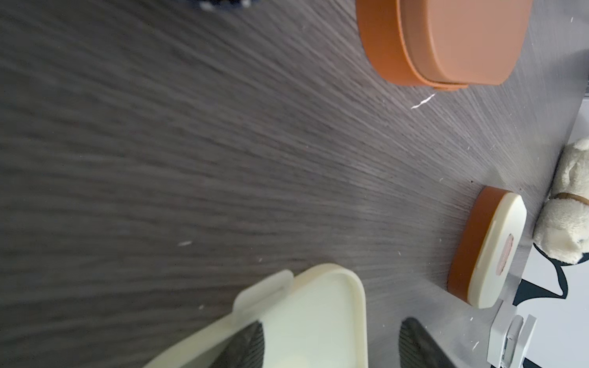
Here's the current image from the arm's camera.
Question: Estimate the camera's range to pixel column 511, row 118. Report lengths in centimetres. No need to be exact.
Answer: Roughly 24 cm.

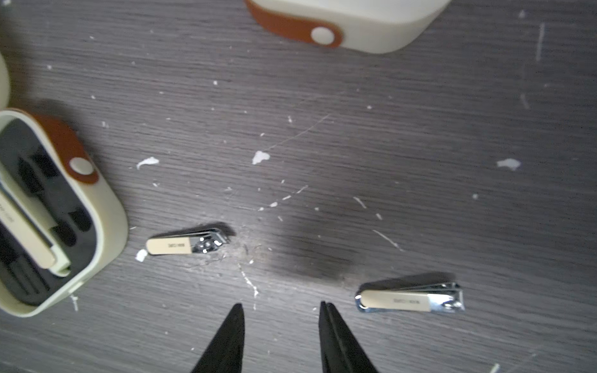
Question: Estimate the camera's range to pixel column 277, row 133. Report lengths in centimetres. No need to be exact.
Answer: Roughly 13 cm.

